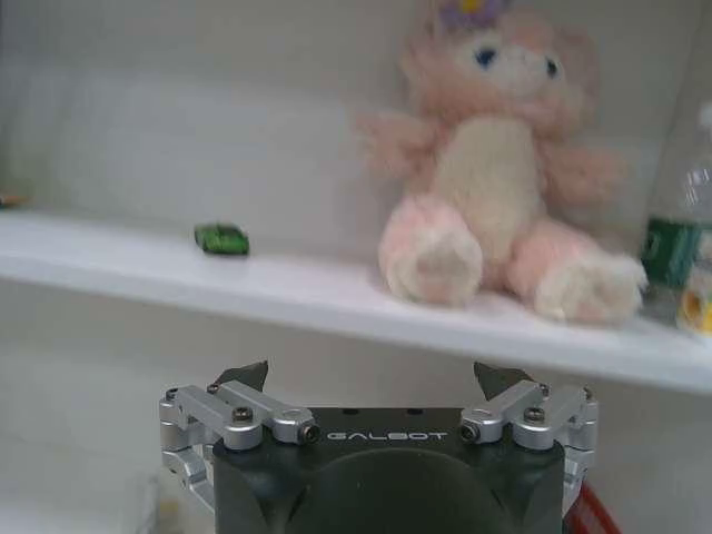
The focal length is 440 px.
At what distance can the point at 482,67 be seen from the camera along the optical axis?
37.7 centimetres

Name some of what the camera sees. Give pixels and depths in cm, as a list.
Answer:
- bear [490,179]: 36.9 cm
- car [220,238]: 37.8 cm

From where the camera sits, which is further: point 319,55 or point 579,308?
point 319,55

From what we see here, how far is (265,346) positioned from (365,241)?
187mm

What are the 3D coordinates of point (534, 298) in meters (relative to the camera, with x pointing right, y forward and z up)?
(0.142, 0.335, -0.022)

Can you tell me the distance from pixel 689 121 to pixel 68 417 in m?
0.836

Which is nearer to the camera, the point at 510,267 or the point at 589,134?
the point at 510,267

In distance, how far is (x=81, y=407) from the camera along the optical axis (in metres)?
0.600

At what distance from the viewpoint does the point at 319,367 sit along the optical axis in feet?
1.831

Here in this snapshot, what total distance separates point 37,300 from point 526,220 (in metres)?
0.608

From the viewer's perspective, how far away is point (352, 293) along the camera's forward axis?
0.323m

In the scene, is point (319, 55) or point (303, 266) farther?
point (319, 55)

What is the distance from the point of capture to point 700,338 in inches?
12.80

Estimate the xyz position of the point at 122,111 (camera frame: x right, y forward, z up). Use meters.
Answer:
(-0.271, 0.513, 0.189)

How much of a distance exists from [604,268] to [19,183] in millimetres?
649

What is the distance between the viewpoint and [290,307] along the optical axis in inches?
11.34

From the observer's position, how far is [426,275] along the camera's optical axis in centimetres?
30.6

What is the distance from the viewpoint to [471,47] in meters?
0.386
